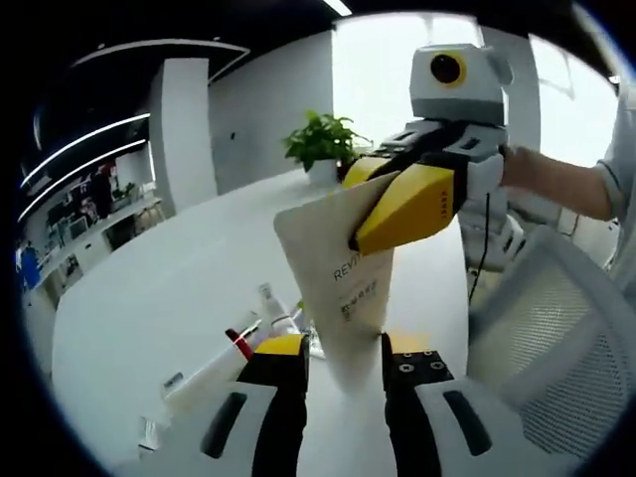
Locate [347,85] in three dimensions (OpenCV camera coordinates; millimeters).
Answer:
(92, -1717, 1797)

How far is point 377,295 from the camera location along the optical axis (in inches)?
4.21

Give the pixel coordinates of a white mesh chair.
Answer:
(566, 338)

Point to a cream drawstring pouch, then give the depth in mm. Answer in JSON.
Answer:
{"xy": [343, 268], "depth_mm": 80}

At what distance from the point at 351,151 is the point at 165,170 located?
2277 mm

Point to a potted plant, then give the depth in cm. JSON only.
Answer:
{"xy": [323, 144], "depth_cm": 80.2}

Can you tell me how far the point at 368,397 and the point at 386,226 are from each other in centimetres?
19.0

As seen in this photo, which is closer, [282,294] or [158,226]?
[282,294]

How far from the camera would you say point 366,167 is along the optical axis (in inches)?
4.04

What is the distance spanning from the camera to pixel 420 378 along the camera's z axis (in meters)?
0.062

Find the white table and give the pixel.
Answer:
[149,288]

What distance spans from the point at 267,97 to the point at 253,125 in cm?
43.8

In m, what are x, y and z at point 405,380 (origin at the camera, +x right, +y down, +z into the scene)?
(0.024, 0.049, 0.062)

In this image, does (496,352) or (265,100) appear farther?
(265,100)

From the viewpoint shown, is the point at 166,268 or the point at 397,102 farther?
the point at 397,102

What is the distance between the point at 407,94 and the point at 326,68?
0.958 m

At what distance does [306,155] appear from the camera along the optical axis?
2.801 ft

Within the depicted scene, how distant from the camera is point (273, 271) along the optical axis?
378mm

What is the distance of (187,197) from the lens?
2.076 meters

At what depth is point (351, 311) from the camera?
95 mm

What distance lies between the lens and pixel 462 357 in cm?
19.6
